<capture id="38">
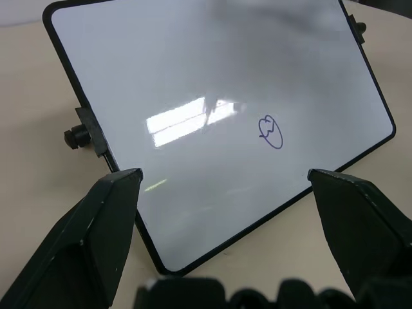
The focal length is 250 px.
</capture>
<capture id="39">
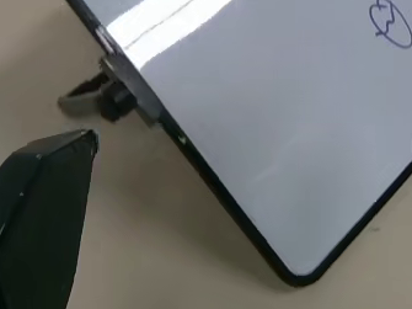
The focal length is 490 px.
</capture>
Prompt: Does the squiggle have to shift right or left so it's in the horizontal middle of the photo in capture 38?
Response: left

